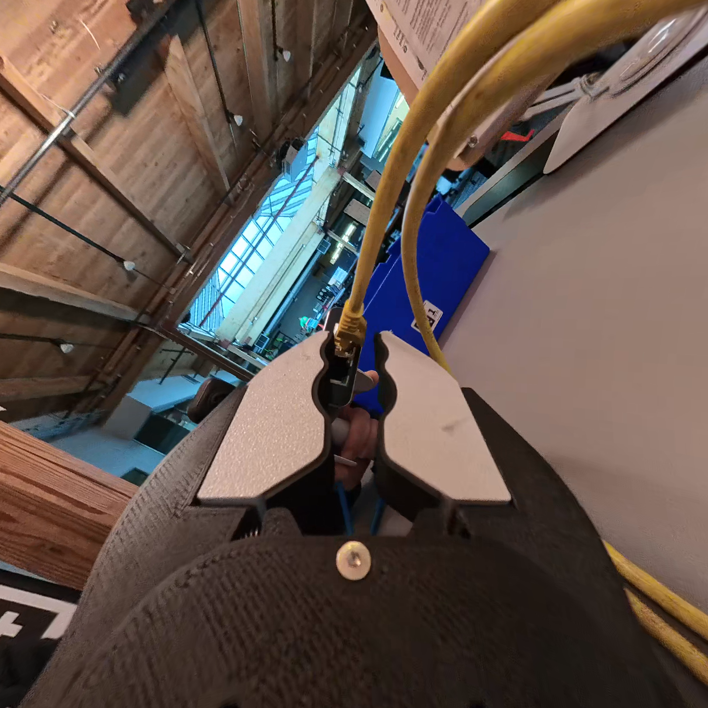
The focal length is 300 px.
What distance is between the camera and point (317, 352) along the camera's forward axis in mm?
111

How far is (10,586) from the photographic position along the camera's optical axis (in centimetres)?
57.8

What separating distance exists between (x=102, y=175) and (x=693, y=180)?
3876 mm

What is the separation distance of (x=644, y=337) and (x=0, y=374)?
5.06m

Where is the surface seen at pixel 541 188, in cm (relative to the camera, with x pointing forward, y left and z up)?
(37.1, -23.5, 20.6)

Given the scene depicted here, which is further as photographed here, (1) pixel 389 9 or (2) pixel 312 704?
(1) pixel 389 9

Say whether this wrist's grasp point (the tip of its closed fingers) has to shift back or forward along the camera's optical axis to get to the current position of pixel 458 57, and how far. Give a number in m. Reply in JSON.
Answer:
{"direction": "back", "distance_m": 0.091}

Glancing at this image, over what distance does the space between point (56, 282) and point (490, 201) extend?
421.8 cm

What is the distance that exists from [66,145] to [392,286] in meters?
3.62

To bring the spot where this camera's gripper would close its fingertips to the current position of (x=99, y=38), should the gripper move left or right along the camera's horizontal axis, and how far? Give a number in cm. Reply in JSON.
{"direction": "left", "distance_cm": 199.7}

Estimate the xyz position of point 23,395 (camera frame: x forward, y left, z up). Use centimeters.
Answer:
(337.5, 376.1, -47.1)

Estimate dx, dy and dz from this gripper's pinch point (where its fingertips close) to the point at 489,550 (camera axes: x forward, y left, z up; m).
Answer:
(-0.093, -0.023, -0.042)

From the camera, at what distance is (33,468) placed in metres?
0.71

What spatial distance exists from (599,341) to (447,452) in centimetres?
16.1

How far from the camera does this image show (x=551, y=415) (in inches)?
6.93

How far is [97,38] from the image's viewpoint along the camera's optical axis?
2.33m

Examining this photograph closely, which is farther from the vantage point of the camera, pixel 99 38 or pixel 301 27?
pixel 301 27

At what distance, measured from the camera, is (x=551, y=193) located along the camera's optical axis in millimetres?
339

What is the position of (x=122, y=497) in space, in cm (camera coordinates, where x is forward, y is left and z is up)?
(78.2, 61.0, -37.9)

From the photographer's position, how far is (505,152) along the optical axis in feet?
7.77

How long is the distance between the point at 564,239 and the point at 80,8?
3713mm

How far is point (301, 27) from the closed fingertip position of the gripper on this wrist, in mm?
6516

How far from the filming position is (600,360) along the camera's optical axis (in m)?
0.17

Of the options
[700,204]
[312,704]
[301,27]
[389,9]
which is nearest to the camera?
[312,704]

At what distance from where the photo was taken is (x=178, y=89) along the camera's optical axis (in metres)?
3.13

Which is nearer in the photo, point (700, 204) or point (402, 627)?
point (402, 627)

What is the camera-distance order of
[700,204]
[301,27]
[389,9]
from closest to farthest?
[700,204]
[389,9]
[301,27]
